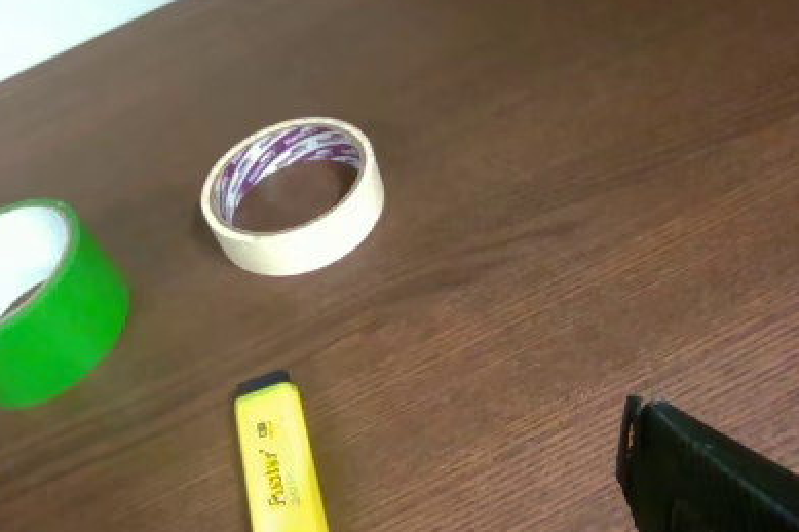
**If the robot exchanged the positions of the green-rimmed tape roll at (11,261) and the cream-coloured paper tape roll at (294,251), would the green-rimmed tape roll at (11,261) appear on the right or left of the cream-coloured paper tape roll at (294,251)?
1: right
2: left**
1

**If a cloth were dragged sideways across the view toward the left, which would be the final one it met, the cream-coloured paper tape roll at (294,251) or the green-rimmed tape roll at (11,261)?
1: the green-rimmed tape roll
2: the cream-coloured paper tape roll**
1

